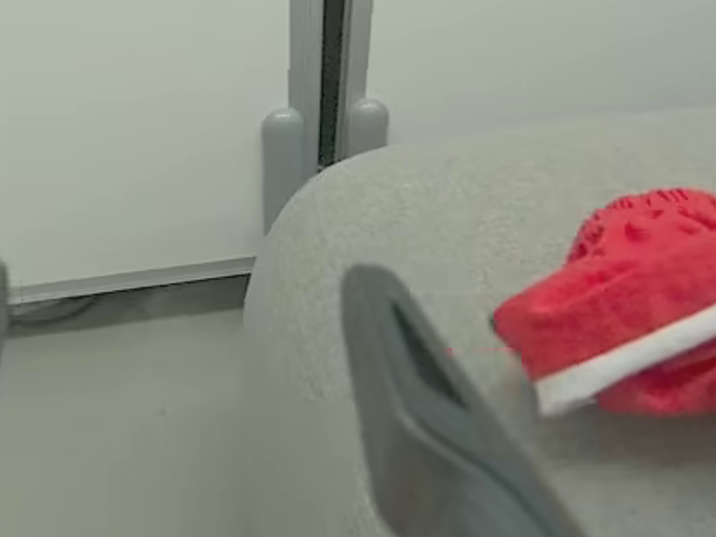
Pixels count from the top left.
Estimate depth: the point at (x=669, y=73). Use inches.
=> Looks like 34.7 inches.
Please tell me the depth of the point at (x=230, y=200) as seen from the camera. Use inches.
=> Maybe 32.3 inches.
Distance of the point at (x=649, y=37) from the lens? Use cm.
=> That's 84.8 centimetres.
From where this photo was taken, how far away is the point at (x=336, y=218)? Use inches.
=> I'd estimate 17.9 inches.
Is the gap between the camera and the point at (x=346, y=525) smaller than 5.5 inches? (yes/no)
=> No.
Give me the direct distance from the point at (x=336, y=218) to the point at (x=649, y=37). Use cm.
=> Estimated: 51.7 centimetres.
